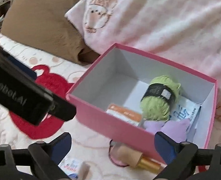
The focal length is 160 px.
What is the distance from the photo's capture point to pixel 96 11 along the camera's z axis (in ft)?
1.46

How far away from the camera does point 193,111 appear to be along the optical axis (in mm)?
392

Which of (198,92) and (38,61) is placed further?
(38,61)

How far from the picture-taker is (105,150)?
35.4 centimetres

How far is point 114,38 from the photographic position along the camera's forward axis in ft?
1.49

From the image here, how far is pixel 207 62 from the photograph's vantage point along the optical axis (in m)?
0.36

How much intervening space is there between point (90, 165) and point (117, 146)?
0.239ft

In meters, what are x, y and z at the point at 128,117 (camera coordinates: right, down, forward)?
(0.040, 0.061, 0.370)

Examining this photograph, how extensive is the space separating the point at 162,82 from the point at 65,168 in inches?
11.42

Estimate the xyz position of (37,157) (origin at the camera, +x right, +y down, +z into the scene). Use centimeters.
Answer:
(-3.6, 3.3, 7.1)

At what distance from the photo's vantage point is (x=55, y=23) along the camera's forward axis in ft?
1.76

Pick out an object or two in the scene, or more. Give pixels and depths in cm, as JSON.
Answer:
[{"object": "gold cap", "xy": [150, 164], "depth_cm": 30.9}, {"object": "small printed packet", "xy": [75, 168], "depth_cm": 30.4}, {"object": "green yarn ball", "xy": [161, 99], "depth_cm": 35.2}, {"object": "pink box", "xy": [105, 121], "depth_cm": 31.4}, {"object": "purple plush", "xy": [167, 128], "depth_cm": 33.9}, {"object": "orange-and-white packet", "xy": [123, 114], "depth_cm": 37.5}]

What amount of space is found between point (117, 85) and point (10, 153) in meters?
0.42

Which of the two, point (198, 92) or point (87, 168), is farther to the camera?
point (198, 92)

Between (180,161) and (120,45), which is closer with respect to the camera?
(180,161)

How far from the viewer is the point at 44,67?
0.54 metres

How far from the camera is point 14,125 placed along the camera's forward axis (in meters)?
0.38

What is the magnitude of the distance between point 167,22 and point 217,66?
166 millimetres
